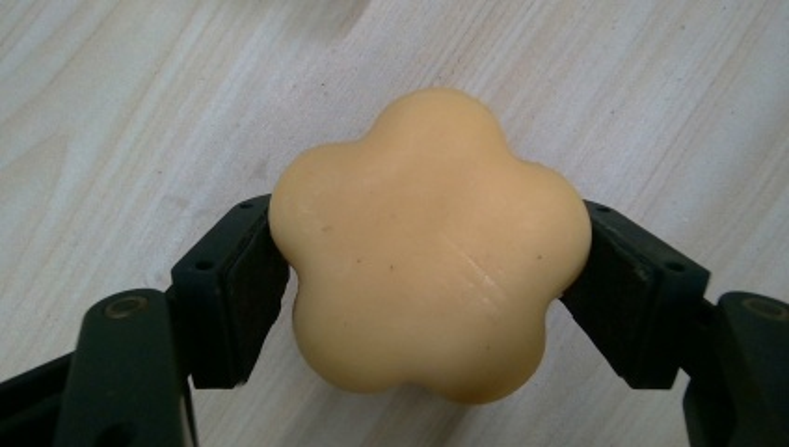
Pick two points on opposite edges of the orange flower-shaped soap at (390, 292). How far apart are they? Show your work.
Real size ≈ 5.6 cm
Opposite edges: (318, 372), (513, 157)
Size in pixels = √((513 − 318)² + (372 − 157)²) = 290 px
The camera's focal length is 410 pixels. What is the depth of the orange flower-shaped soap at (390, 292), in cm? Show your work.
Depth = focal length × real size ÷ size in pixels = 410 × 5.6 ÷ 290 = 7.9 cm
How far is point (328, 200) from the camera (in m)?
0.076
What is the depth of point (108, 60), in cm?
12.8
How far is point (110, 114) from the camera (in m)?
0.127
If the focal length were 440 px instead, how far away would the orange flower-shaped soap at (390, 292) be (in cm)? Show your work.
Depth = focal length × real size ÷ size in pixels = 440 × 5.6 ÷ 290 = 8.5 cm
